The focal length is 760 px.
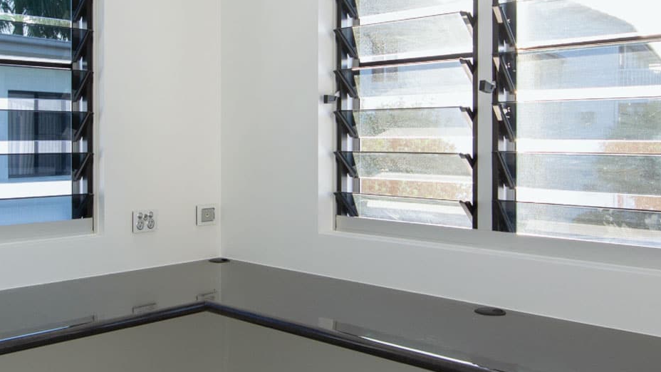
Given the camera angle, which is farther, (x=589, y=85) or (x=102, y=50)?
(x=102, y=50)

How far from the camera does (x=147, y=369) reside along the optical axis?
3.37 m

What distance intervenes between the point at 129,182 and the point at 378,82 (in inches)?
46.4

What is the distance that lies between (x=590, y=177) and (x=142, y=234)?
1.92 meters

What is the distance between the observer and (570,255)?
102 inches

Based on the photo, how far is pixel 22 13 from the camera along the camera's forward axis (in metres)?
3.01

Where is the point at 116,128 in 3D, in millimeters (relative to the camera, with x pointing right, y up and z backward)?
(-934, 254, -3254)

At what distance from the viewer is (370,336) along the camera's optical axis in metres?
2.35

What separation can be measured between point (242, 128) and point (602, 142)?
1713 millimetres

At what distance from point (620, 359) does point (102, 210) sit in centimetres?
213

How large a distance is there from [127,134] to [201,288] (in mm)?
787

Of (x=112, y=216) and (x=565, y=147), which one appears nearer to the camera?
(x=565, y=147)

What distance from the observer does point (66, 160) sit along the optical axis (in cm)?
320

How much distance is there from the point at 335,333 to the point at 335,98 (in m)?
1.19

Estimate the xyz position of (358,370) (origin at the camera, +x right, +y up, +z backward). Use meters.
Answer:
(0.11, -0.73, -3.10)

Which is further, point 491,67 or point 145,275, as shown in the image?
point 145,275

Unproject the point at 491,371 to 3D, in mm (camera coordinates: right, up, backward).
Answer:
(418, -479, -2027)

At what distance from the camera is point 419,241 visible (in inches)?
119

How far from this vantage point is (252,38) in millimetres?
3490

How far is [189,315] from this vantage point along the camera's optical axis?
3.03 metres

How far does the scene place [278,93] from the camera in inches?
134
